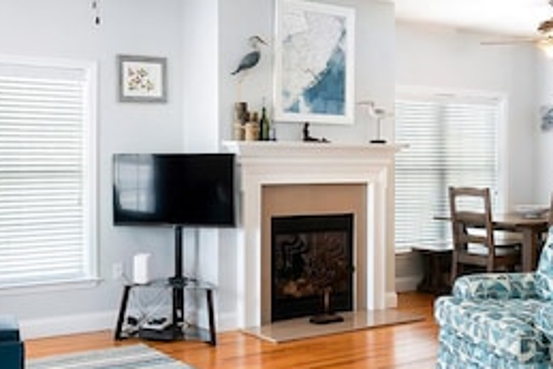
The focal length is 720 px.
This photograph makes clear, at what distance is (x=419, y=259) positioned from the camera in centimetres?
718

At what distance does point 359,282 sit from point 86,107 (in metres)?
2.62

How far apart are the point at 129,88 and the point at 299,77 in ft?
4.29

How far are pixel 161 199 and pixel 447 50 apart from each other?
3.60 m

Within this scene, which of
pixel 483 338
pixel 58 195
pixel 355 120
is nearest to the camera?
pixel 483 338

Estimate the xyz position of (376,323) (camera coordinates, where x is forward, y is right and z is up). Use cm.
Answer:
(553, 73, -104)

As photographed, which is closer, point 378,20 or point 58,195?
point 58,195

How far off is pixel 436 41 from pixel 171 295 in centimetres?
367

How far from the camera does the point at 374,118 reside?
602cm

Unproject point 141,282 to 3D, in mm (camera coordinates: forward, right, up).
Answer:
(4872, -938, -674)

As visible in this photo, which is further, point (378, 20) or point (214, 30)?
point (378, 20)

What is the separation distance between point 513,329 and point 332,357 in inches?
57.0

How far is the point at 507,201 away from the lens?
25.2ft

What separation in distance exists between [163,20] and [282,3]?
2.97 feet

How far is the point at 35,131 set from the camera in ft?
15.9

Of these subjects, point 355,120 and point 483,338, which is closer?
point 483,338

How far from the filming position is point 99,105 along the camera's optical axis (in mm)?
5000

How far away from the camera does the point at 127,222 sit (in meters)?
5.00

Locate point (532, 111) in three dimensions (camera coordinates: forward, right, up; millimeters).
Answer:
(7872, 2643, 772)

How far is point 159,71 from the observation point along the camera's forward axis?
207 inches

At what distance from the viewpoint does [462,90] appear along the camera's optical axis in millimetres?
7325

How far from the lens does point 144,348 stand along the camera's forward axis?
4.64 m

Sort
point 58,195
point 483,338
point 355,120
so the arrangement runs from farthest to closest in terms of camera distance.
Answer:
point 355,120
point 58,195
point 483,338
